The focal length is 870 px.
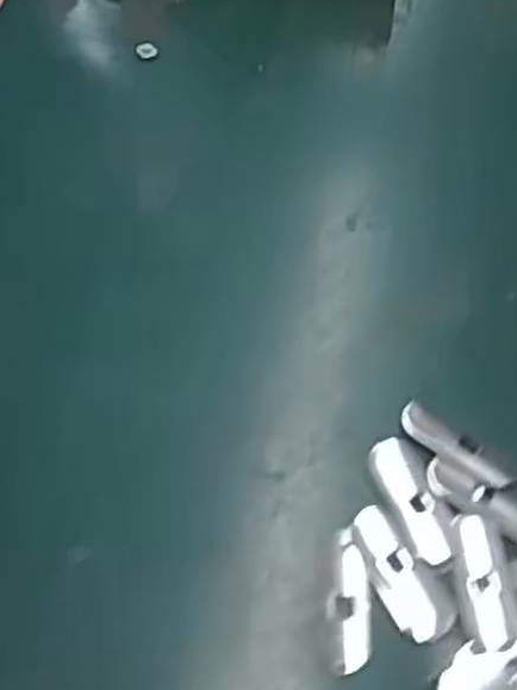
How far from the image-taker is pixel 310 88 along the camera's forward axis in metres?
0.462

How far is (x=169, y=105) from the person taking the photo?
45.9cm

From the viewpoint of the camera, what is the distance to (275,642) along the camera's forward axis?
1.037 ft

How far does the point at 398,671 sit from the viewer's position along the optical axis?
12.19 inches

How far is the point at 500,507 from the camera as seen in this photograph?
0.339 meters

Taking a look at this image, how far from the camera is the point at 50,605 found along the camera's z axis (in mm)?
318

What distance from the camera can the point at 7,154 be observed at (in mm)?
439

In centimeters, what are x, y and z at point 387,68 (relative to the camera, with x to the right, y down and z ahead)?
(7.3, -15.5, 47.6)

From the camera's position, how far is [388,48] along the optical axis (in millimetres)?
486

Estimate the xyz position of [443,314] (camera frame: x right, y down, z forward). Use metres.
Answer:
(0.082, -0.014, 0.385)

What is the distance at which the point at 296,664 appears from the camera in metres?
0.312

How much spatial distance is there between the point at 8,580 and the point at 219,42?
30.6cm

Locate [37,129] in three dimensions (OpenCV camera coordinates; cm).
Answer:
(-11.5, -11.3, 44.9)

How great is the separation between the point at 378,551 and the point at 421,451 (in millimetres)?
47

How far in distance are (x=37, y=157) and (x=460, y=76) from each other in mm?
226
